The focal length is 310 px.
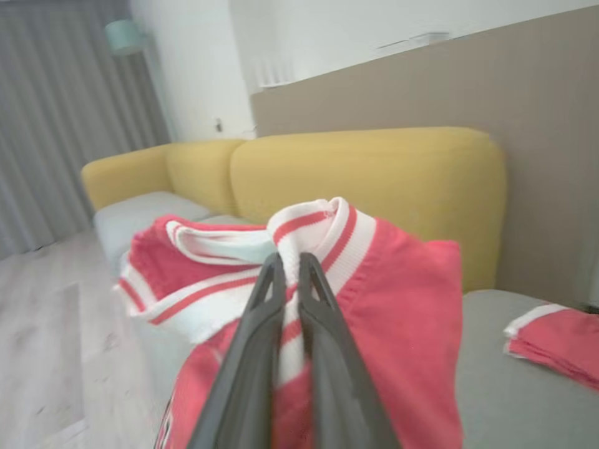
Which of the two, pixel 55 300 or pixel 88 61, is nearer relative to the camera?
pixel 55 300

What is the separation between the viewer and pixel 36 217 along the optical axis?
269.4 centimetres

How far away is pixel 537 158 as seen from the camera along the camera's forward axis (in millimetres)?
746

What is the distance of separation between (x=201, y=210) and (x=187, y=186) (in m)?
0.56

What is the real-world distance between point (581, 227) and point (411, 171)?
0.43m

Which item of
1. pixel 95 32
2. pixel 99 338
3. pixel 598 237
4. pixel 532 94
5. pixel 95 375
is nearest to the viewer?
pixel 532 94

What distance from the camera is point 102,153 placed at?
115.58 inches

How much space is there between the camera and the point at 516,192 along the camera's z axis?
0.80 m

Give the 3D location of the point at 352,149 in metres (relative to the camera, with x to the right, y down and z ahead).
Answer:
(0.148, -0.209, 0.873)

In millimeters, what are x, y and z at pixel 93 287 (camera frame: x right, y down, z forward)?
(-1243, 382, 1762)

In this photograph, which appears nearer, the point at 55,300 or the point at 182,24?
the point at 55,300

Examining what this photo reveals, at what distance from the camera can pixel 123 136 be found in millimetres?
3030

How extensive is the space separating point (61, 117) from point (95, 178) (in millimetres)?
1002

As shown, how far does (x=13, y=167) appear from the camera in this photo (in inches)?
99.90

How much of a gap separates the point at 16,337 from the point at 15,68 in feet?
7.84

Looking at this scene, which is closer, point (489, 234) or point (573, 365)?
point (573, 365)

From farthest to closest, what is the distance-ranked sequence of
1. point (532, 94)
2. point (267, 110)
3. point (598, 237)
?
point (267, 110), point (598, 237), point (532, 94)

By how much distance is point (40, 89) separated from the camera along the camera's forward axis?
8.433ft

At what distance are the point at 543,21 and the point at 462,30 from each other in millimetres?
424

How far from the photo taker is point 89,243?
255.1 cm

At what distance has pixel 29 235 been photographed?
2673mm

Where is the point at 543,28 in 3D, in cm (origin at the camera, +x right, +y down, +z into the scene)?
(52.4, -42.3, 66.0)

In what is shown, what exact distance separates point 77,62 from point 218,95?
5.759 feet
